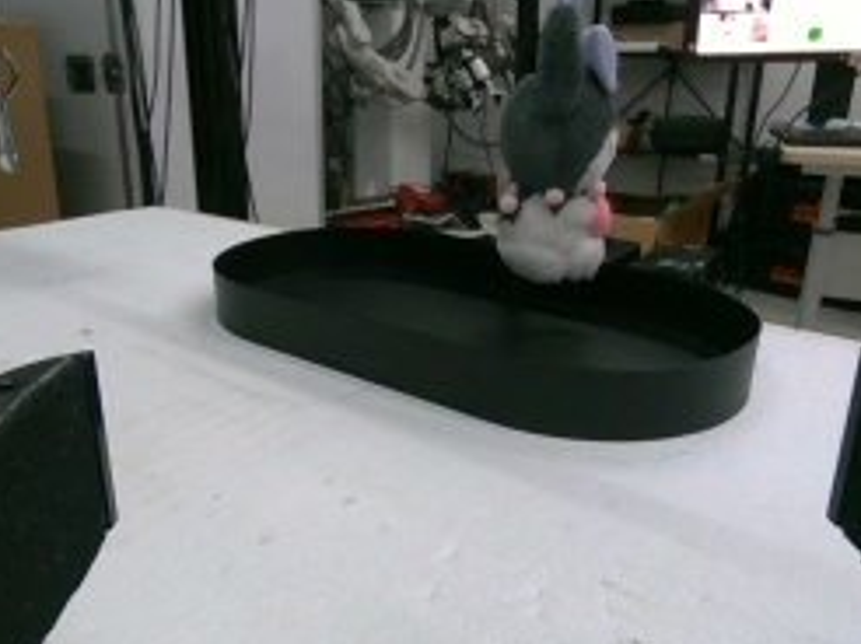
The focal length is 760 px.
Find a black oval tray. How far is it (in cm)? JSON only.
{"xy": [652, 327], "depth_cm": 39.9}
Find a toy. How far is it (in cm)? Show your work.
Location: (561, 131)
Opposite edges: (506, 115), (614, 120)
Size in pixels = √((614 − 506)² + (120 − 115)²) = 108 px
Physical size ≈ 4.9 cm
Distance from the camera = focal length × physical size ÷ size in pixels = 760 × 4.9 ÷ 108 = 34.5 cm
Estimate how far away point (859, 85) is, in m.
2.594
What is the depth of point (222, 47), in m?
1.339
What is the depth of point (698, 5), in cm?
156.1
